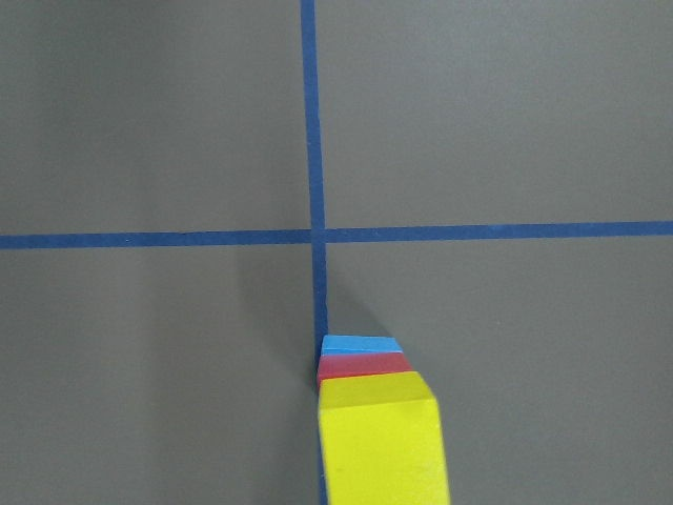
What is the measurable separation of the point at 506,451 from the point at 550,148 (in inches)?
8.61

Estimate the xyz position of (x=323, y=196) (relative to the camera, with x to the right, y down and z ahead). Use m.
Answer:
(-0.009, -0.042, 0.348)

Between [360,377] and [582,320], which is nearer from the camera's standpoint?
[360,377]

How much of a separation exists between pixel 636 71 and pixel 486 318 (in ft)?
0.674

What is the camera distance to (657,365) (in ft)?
1.144

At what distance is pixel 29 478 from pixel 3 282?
14.4 cm

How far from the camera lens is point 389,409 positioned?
0.205m

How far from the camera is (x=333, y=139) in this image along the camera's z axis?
1.140ft

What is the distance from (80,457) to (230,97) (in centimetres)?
28.1

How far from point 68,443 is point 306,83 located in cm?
31.1

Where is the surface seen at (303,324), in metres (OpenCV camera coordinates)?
(-0.024, 0.050, 0.350)

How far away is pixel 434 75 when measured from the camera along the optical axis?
0.346m

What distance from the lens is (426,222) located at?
0.348m

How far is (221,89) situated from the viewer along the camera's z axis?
1.140 feet

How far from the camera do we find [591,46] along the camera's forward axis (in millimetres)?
345

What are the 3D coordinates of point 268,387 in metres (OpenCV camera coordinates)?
(-0.049, 0.096, 0.350)

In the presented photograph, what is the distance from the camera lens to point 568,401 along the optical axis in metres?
0.349

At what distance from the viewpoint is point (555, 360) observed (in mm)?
349

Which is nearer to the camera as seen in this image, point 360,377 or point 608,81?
point 360,377

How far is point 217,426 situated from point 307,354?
0.084m
